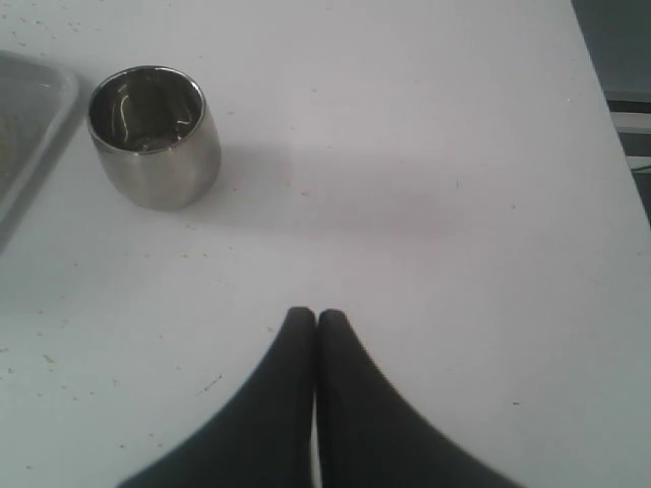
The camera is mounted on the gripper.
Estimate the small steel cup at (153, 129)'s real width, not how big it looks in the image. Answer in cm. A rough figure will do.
8cm
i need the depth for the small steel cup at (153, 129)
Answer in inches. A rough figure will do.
15in
